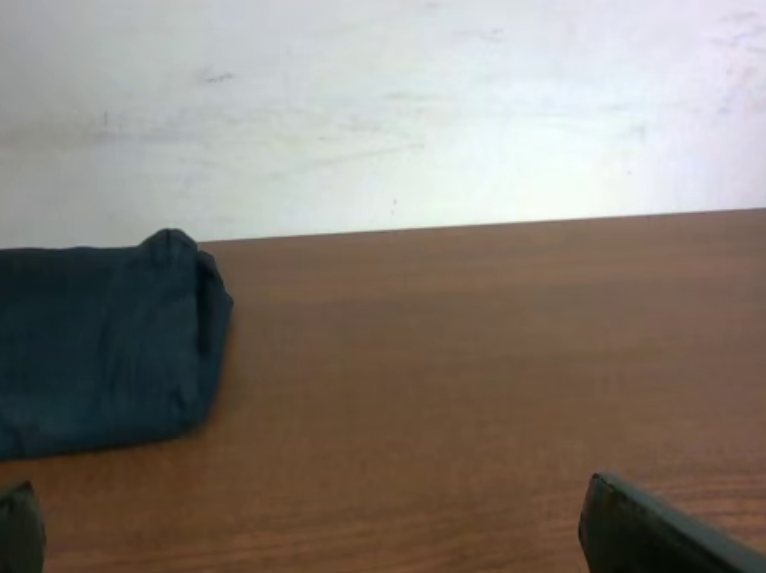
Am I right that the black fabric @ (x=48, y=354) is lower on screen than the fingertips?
No.
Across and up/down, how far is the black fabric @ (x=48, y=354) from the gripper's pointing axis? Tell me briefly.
Move the gripper 179 mm left and 119 mm down.
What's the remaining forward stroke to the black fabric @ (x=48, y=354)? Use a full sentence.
Counting only the direction the gripper points, the black fabric @ (x=48, y=354) is ahead of the jaw tips by 250 mm.
